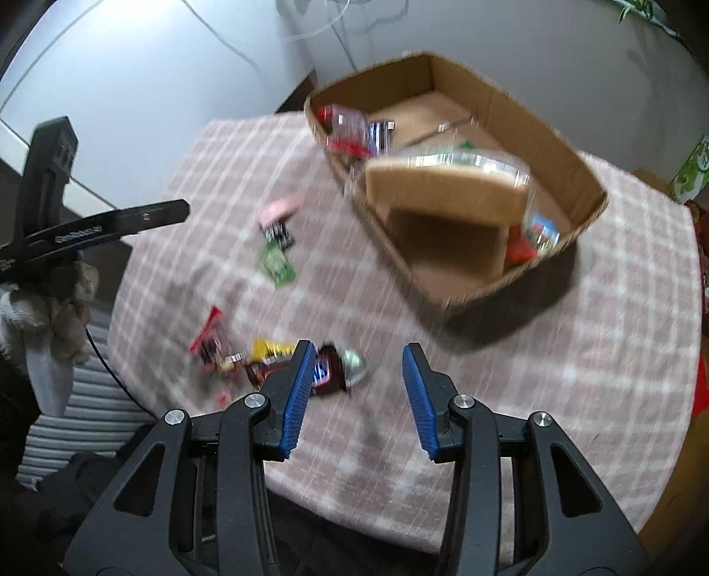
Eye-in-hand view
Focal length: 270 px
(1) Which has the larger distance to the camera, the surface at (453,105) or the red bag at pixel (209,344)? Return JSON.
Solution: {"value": "surface at (453,105)"}
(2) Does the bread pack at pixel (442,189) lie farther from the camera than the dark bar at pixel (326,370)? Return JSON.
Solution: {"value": false}
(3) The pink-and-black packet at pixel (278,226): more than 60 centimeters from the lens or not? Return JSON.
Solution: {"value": false}
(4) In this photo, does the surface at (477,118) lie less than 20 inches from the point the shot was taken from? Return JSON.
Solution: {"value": true}
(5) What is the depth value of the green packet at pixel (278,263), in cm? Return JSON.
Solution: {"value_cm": 24.9}
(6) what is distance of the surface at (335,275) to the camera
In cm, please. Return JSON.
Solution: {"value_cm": 23.5}
